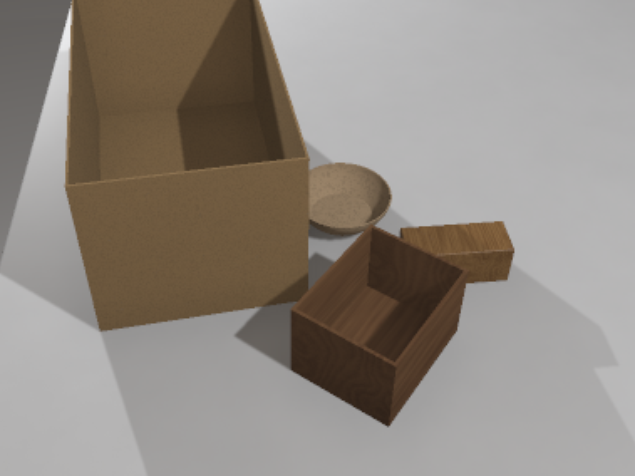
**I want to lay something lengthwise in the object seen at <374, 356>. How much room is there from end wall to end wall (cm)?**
10.5

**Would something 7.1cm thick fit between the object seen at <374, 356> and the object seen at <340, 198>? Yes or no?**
no

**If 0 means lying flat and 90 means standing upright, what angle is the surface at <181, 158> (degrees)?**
0

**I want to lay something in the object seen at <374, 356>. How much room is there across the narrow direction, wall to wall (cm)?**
8.4

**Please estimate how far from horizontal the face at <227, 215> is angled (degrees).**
90

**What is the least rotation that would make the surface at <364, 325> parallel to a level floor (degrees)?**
0

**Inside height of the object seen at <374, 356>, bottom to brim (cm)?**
7.0

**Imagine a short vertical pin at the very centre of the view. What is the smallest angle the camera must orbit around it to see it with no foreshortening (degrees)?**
44

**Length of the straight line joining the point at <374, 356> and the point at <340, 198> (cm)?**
25.0

